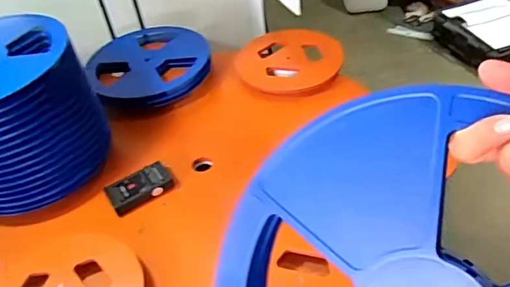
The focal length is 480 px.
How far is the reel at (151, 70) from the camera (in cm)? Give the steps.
Opposite edges: (91, 87), (210, 47)
True size ~ 32.8 cm
Size in the image = sqrt((210 - 91)**2 + (87 - 47)**2) = 126 px
Distance from the camera = focal length * true size / size in the image = 480 * 32.8 / 126 = 125.0 cm
